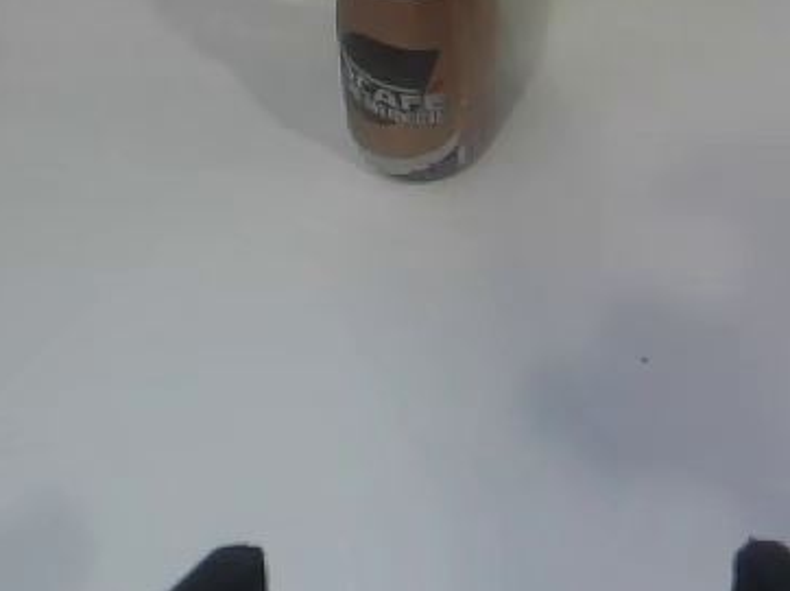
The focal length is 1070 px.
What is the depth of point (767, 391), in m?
0.41
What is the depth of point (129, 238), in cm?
41.6
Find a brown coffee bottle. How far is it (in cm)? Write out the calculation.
Location: (417, 1)
Endpoints: (339, 15), (496, 15)
Size in pixels = 496 - 339 = 157 px
Actual size ~ 5.2 cm
Depth = focal length * actual size / size in pixels = 1070 * 5.2 / 157 = 35.4 cm
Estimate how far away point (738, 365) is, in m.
0.41
